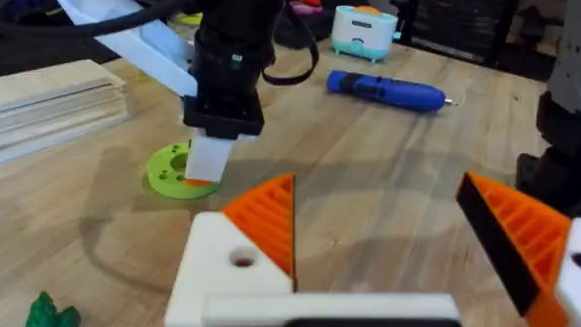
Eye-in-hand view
### Could you figure out which of pixel (353, 326) and pixel (549, 175) is farther away? Tell me briefly.
Of the two, pixel (353, 326) and pixel (549, 175), the farther is pixel (549, 175).

### Can you estimate how far pixel (443, 194) is from pixel (345, 320)? Tell me briefly.
Measured in 3D, the distance from pixel (345, 320) to pixel (443, 194) is 39.5 cm.

### Pixel (199, 174) is how far from the camera? Tell me briefly.
Pixel (199, 174) has a depth from the camera of 33.0 cm.

### need distance pixel (213, 139) to pixel (199, 174)
Tell me briefly.
The straight-line distance between pixel (213, 139) and pixel (199, 174) is 4.2 cm.

### Tell me the distance from the viewpoint to pixel (345, 320). Tell me briefly.
Pixel (345, 320) lies at roughly 10.0 cm from the camera.

